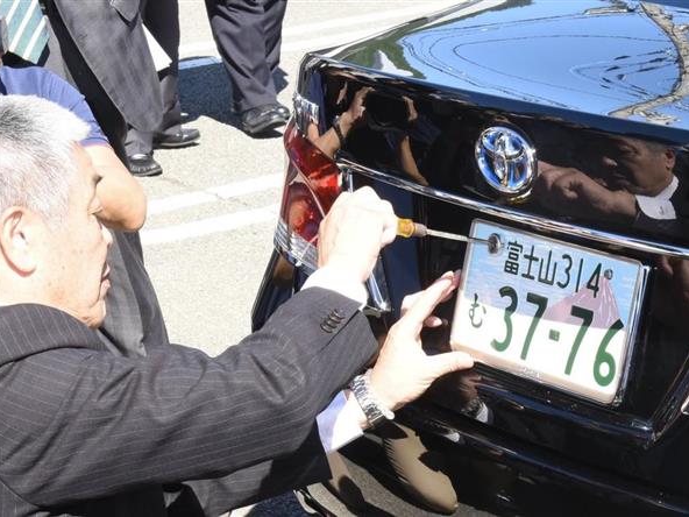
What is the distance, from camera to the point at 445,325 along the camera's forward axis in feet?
7.50

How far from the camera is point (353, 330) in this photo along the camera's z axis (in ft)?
5.94

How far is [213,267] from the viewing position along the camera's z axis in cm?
479

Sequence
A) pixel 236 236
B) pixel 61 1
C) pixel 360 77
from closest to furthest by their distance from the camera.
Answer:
pixel 360 77 < pixel 61 1 < pixel 236 236

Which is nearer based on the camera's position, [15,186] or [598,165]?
[15,186]

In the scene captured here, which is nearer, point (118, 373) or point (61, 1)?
point (118, 373)

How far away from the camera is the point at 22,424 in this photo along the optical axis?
64.3 inches

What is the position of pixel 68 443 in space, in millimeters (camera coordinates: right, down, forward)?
(-353, 235, 1650)

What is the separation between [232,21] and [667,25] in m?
4.17

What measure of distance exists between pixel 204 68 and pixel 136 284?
187 inches

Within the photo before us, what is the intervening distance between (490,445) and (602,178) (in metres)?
0.50

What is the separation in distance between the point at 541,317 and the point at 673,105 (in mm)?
405

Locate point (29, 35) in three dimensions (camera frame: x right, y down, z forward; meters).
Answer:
(-0.75, -0.53, 3.07)

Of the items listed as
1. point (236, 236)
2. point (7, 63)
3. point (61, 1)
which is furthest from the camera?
point (236, 236)

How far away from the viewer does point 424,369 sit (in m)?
2.08

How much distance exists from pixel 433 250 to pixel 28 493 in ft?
2.95

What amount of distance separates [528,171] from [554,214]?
8 cm

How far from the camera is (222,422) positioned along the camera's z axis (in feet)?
5.61

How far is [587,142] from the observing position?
6.70ft

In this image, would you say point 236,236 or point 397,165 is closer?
point 397,165

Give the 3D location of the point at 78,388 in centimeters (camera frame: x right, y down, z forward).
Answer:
(-34, 17, 165)

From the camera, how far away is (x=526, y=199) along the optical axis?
2117 millimetres

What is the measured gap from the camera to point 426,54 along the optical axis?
8.03ft
